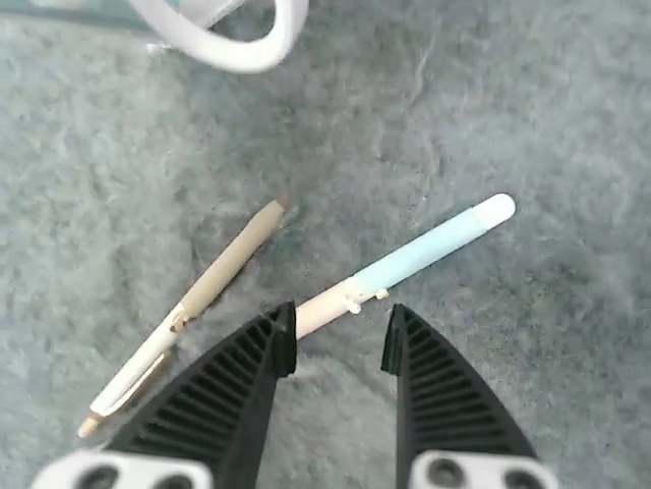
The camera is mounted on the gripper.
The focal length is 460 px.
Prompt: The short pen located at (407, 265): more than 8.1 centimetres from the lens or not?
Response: yes

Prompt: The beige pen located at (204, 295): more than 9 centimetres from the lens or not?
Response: yes

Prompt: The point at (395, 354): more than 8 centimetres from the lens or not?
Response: yes

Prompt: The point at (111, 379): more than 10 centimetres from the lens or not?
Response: yes

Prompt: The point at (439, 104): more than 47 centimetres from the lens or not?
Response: no

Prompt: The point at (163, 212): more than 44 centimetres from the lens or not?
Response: no

